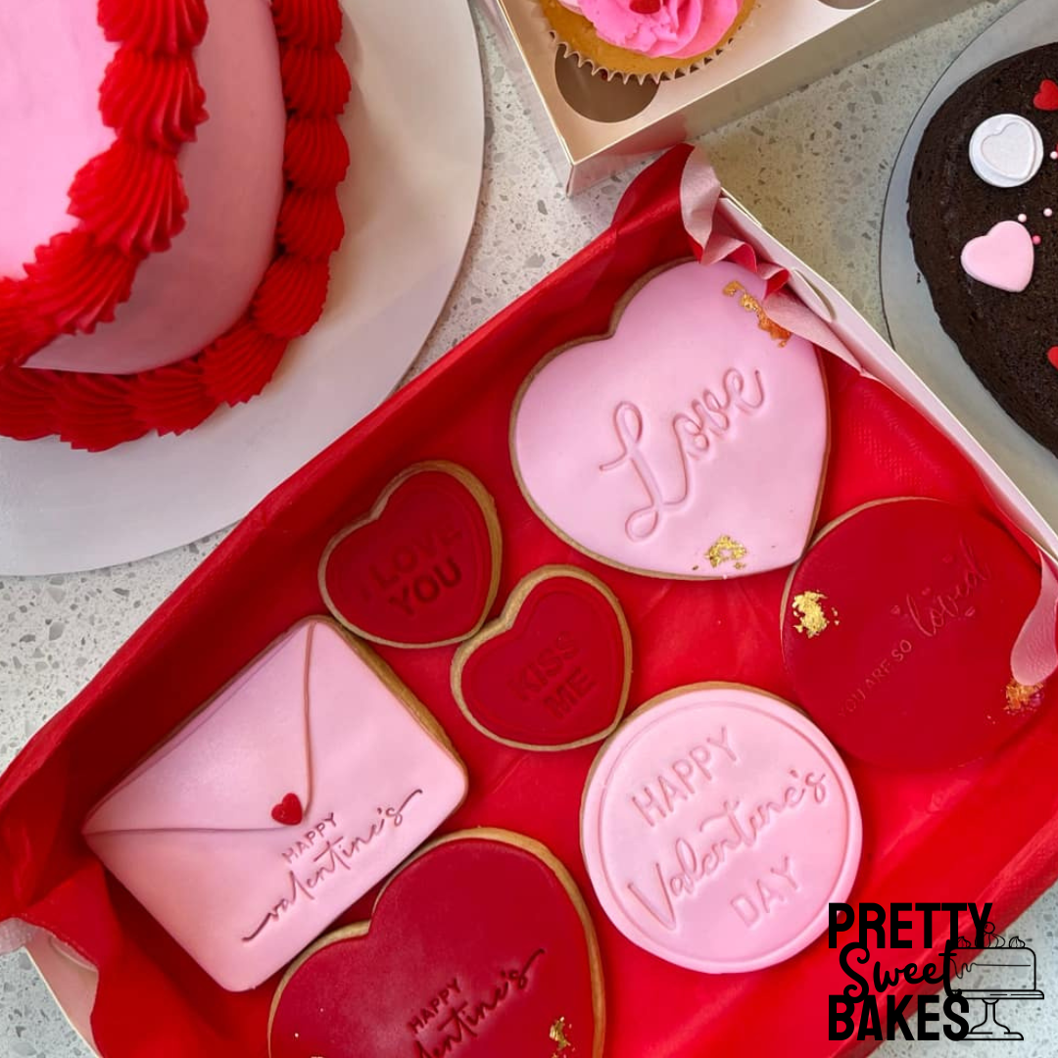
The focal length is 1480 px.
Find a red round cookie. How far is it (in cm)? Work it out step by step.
Location: (911, 633)
Endpoints: (900, 500), (922, 766)
Size in pixels = √((922 − 900)² + (766 − 500)²) = 267 px
Real size ≈ 6.8 cm
Distance = focal length × real size / size in pixels = 1480 × 6.8 / 267 = 37.7 cm
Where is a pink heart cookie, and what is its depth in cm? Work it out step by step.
Location: (679, 434)
Endpoints: (537, 510), (816, 355)
Size in pixels = √((816 − 537)² + (510 − 355)²) = 319 px
Real size ≈ 8.0 cm
Distance = focal length × real size / size in pixels = 1480 × 8.0 / 319 = 37.1 cm
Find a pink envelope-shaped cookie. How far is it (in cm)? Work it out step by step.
Location: (279, 805)
Endpoints: (153, 913), (407, 691)
Size in pixels = √((407 − 153)² + (913 − 691)²) = 337 px
Real size ≈ 8.5 cm
Distance = focal length × real size / size in pixels = 1480 × 8.5 / 337 = 37.3 cm
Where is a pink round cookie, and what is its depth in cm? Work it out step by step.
Location: (721, 830)
Endpoints: (685, 688), (754, 969)
Size in pixels = √((754 − 685)² + (969 − 688)²) = 289 px
Real size ≈ 7.4 cm
Distance = focal length × real size / size in pixels = 1480 × 7.4 / 289 = 37.9 cm
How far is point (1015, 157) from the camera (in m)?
0.35
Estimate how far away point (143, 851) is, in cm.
36.8
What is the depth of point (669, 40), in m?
0.35
